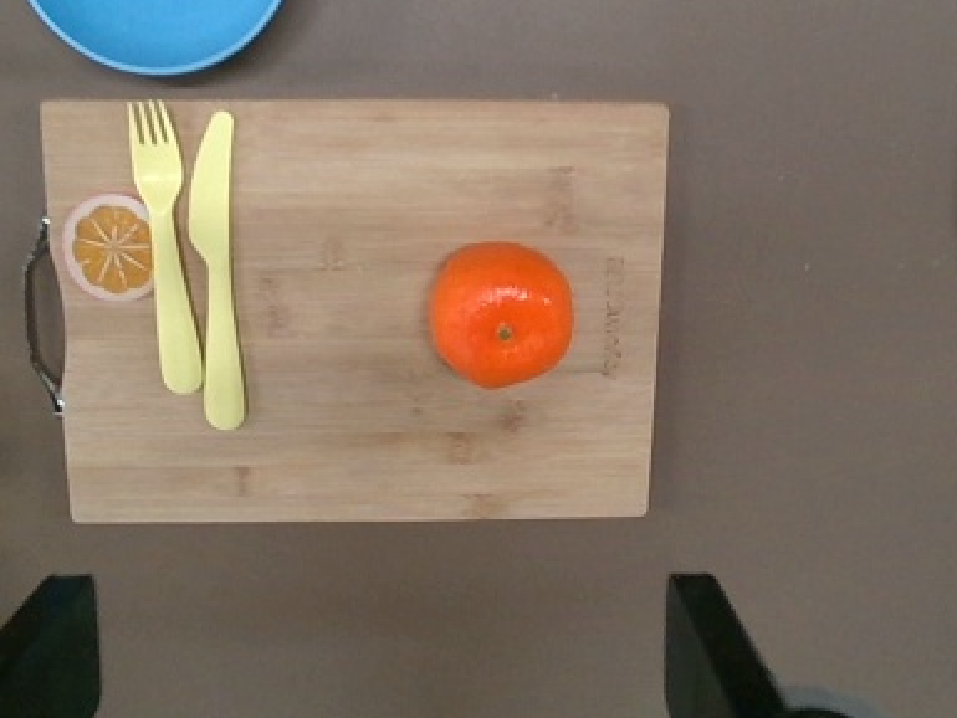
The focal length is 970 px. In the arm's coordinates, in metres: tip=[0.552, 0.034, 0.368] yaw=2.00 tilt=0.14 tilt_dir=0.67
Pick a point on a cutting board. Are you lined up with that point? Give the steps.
Cutting board: pixel (356, 195)
Going straight down, the gripper lands at: (403, 198)
Error right in the image ≈ -0.024 m
Error up in the image ≈ 0.002 m
Image right, in the arm's axes = (cos(yaw), sin(yaw)) = (cos(2.00), sin(2.00)) = (-0.416, 0.909)
Image up, in the arm's axes = (-sin(yaw), cos(yaw)) = (-0.909, -0.416)
Move = error right × image right + error up × image up = -0.024 × (-0.416, 0.909) + 0.002 × (-0.909, -0.416) = (0.008, -0.023) m
Target = tip + move = (0.552, 0.034) + (0.008, -0.023) = (0.560, 0.011) m
Distance to move = √(0.008² + (-0.023)²) = 0.024 m
Lined up (within 0.02 m)? 0.024 ≥ 0.02, so no
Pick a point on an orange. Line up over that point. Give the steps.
Orange: pixel (500, 309)
Going straight down, the gripper lands at: (403, 198)
Error right in the image ≈ 0.048 m
Error up in the image ≈ -0.045 m
Image right, in the arm's axes = (cos(yaw), sin(yaw)) = (cos(2.00), sin(2.00)) = (-0.416, 0.909)
Image up, in the arm's axes = (-sin(yaw), cos(yaw)) = (-0.909, -0.416)
Move = error right × image right + error up × image up = 0.048 × (-0.416, 0.909) + (-0.045) × (-0.909, -0.416) = (0.021, 0.062) m
Target = tip + move = (0.552, 0.034) + (0.021, 0.062) = (0.573, 0.096) m
Distance to move = √(0.021² + 0.062²) = 0.065 m
Lined up before moving (within 0.02 m)? 0.065 ≥ 0.02, so no
